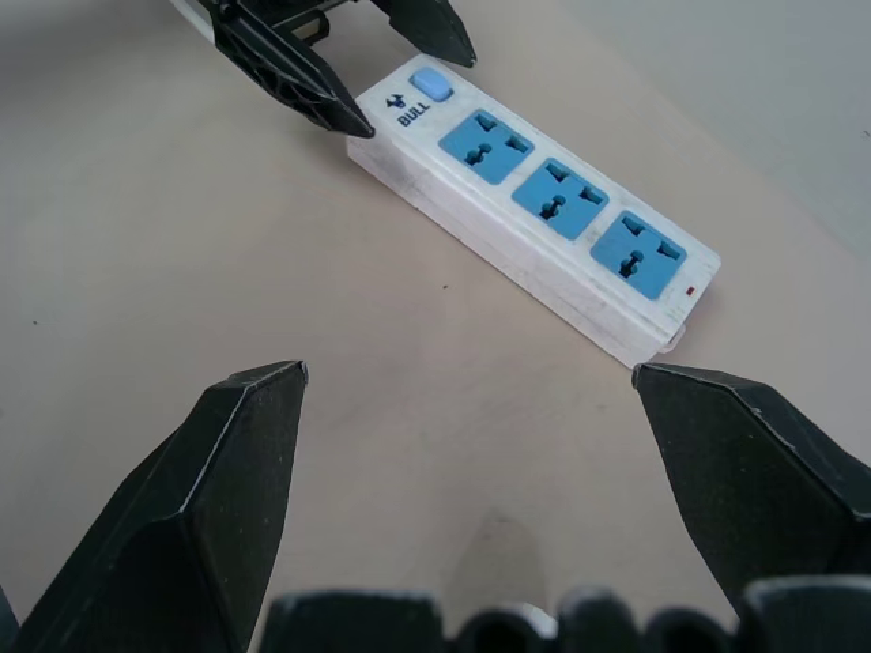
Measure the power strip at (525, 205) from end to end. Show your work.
Actual span ≈ 17.0 cm
Endpoints: (366, 92), (685, 319)
Span in the image = sqrt((685 - 366)^2 + (319 - 92)^2) = 392 px
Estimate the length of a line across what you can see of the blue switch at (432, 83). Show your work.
Actual span ≈ 2.0 cm
Endpoints: (417, 71), (449, 96)
Span in the image = sqrt((449 - 417)^2 + (96 - 71)^2) = 41 px
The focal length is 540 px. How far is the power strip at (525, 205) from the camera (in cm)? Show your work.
Distance = focal length * actual span / span in the image = 540 * 17.0 / 392 = 23.4 cm
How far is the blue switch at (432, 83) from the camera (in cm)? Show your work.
Distance = focal length * actual span / span in the image = 540 * 2.0 / 41 = 26.3 cm
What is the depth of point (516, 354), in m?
0.236
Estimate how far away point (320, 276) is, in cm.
23.6
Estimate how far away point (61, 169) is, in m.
0.237
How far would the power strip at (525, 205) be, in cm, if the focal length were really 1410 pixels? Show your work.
Distance = focal length * actual span / span in the image = 1410 * 17.0 / 392 = 61.1 cm
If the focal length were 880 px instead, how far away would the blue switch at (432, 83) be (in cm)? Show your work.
Distance = focal length * actual span / span in the image = 880 * 2.0 / 41 = 42.9 cm
